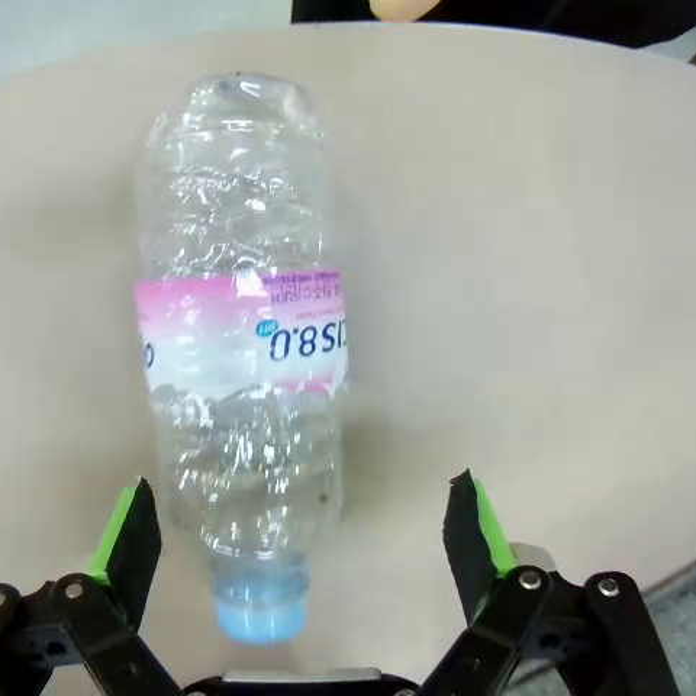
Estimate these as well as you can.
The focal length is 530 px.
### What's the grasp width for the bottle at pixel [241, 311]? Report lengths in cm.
That'd be about 5.3 cm.

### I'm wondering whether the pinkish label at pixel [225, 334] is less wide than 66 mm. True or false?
true

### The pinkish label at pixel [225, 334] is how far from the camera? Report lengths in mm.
126 mm.

